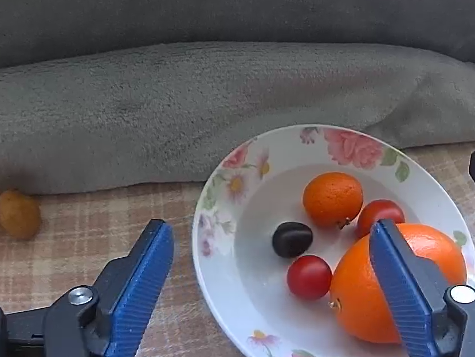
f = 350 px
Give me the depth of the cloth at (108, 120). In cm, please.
About 18.2 cm.
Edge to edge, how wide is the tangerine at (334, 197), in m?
My estimate is 0.037 m.
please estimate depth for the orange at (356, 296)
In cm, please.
Looks like 15.0 cm.
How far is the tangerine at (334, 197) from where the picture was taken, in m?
I'd estimate 0.204 m.
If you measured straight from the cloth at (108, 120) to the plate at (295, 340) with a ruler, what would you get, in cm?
I get 15.4 cm.
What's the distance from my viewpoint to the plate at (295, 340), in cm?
The plate at (295, 340) sits about 15.7 cm away.
